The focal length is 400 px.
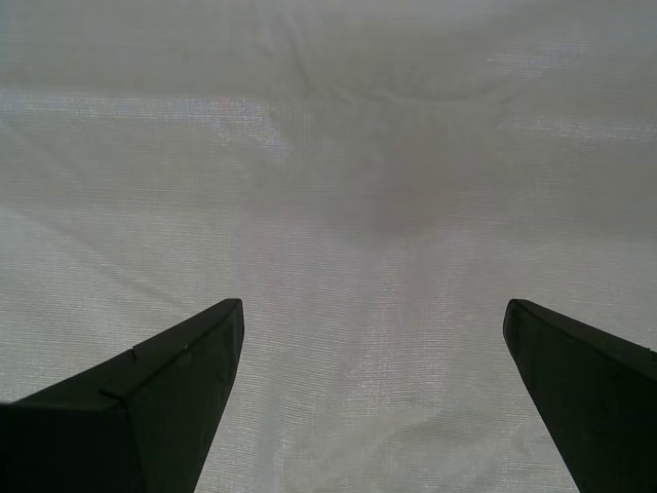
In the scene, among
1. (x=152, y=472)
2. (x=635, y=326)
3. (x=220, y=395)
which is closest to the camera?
(x=152, y=472)

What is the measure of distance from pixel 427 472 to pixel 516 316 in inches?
5.50

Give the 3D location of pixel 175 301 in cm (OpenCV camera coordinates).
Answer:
(-8.4, 2.9, 21.7)

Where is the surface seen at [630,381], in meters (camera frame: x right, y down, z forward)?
(0.050, 0.022, 0.065)

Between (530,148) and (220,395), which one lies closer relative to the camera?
(220,395)

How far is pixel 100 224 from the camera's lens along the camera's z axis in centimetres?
22.7

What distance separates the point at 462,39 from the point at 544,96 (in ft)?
0.171

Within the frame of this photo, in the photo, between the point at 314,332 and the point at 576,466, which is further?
the point at 314,332

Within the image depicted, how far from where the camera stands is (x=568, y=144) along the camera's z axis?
0.670ft

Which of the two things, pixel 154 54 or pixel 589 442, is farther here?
pixel 154 54

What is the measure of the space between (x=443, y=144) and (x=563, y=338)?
0.149 meters

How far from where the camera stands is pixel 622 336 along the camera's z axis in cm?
19.6

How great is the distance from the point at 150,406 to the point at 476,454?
7.38 inches

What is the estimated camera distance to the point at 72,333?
0.219 m

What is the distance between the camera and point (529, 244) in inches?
8.00

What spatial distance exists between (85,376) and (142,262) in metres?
0.173

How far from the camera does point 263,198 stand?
0.218 meters

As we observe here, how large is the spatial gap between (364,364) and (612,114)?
180 mm

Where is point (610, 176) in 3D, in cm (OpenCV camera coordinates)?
(14.2, -3.6, 20.1)

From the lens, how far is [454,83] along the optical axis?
0.211 m

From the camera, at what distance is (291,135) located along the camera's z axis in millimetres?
219

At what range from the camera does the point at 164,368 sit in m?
0.066

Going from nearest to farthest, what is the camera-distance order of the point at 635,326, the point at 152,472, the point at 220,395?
the point at 152,472 → the point at 220,395 → the point at 635,326
